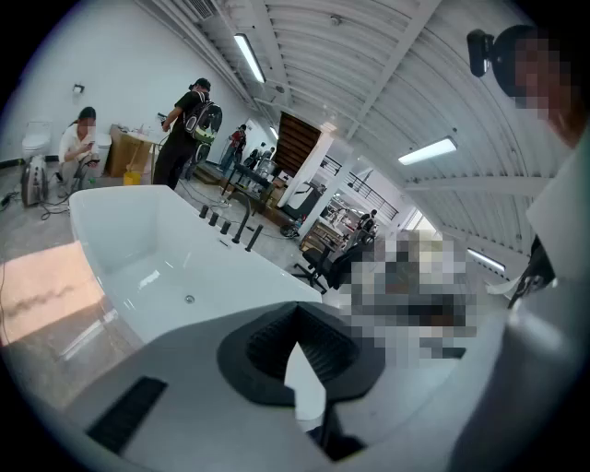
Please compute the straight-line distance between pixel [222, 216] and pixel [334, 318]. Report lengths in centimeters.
247.8 centimeters
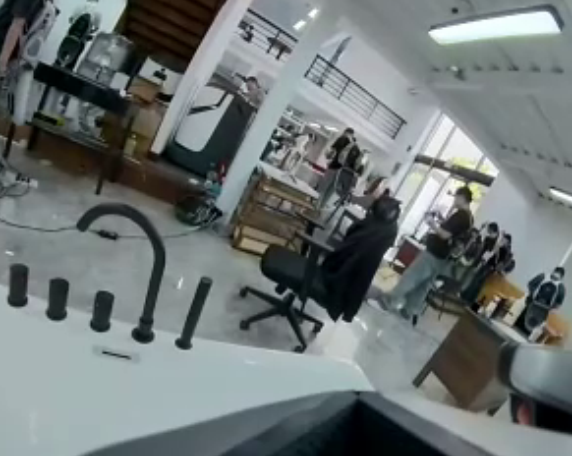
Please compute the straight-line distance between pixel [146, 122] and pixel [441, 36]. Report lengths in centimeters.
281.3 centimeters
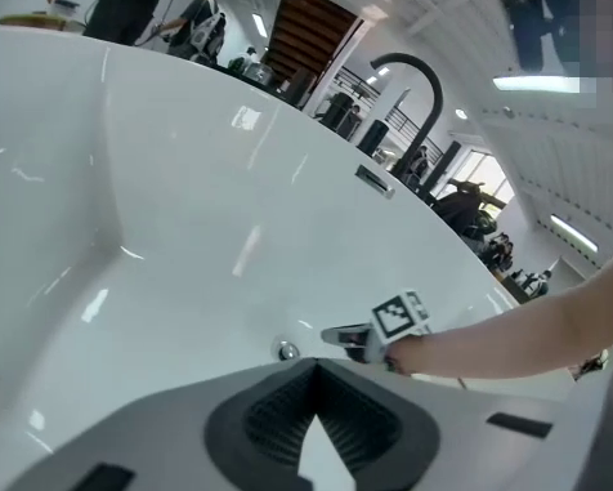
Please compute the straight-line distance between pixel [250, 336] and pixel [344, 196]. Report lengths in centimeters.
42.1 centimeters
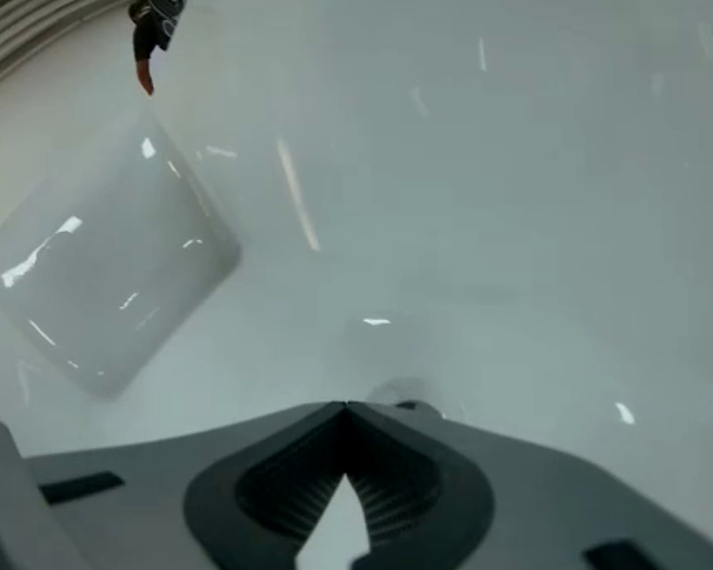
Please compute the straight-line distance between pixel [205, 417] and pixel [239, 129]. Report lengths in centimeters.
46.8 centimeters
